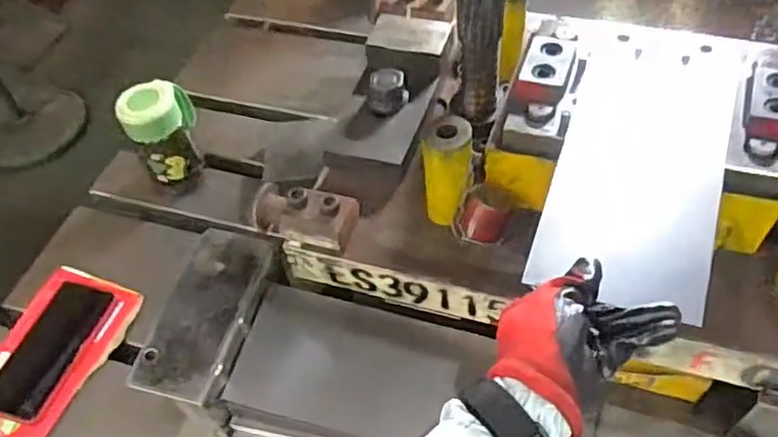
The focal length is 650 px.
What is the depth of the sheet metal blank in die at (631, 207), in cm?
49.7
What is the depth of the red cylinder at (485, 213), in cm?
55.1
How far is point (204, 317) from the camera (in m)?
0.550
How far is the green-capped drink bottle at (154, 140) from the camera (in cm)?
76.2
